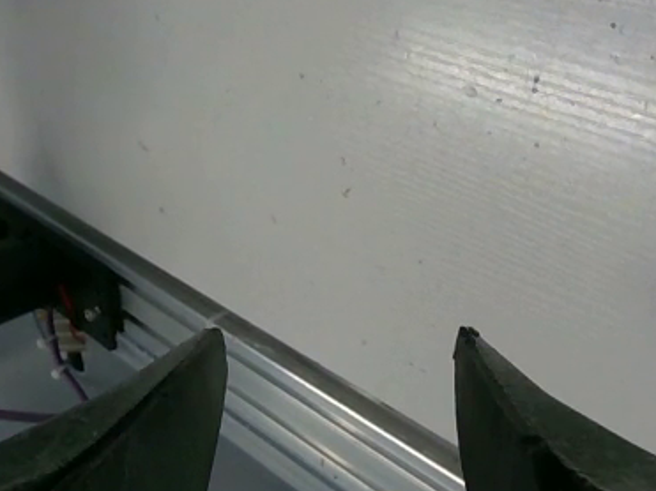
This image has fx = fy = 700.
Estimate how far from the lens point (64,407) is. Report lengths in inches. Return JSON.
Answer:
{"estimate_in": 27.2}
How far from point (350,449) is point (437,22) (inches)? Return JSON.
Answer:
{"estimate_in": 9.4}
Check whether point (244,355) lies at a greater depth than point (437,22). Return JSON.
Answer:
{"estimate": true}
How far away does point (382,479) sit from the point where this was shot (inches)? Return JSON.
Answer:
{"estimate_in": 14.9}
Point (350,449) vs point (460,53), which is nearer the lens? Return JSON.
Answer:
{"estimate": "point (460,53)"}
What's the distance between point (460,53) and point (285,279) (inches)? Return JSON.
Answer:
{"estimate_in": 6.6}
